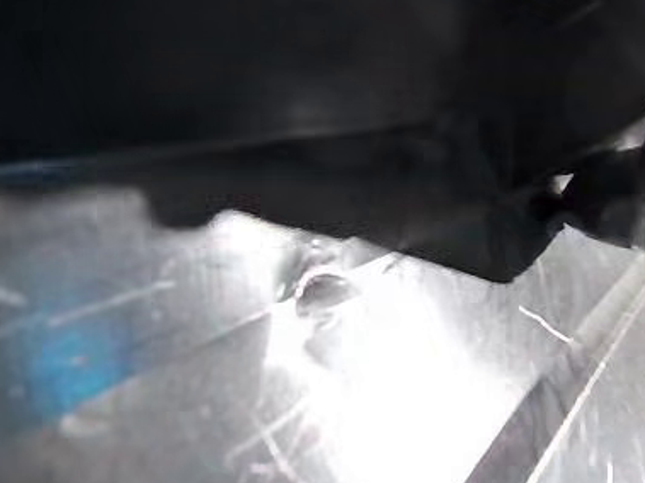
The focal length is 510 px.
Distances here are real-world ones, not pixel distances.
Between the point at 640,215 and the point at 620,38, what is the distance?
0.040 meters

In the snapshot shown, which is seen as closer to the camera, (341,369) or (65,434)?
(65,434)

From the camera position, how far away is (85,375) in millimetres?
66

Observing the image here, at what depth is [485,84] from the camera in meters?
0.092

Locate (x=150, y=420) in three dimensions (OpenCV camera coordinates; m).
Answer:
(-0.021, 0.022, 0.067)

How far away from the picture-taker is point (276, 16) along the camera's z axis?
0.244ft

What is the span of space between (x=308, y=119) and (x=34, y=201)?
0.041 m

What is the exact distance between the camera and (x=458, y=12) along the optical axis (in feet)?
0.266

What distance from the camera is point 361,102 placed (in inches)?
3.49

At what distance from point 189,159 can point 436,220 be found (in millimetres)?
48

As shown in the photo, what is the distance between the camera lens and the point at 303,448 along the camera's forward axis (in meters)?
0.074

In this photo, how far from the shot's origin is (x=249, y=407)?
0.073 meters

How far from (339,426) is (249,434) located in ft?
0.046

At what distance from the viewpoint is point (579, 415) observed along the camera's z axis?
0.113 metres

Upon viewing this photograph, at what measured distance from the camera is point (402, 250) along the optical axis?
0.098 meters

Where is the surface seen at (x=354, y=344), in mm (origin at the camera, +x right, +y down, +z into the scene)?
(6, 17, 87)

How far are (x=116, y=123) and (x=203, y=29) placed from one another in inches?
0.71

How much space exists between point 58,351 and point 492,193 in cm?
8.3

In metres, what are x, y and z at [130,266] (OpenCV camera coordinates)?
(-0.026, 0.003, 0.074)

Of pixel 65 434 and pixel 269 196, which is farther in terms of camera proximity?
pixel 269 196
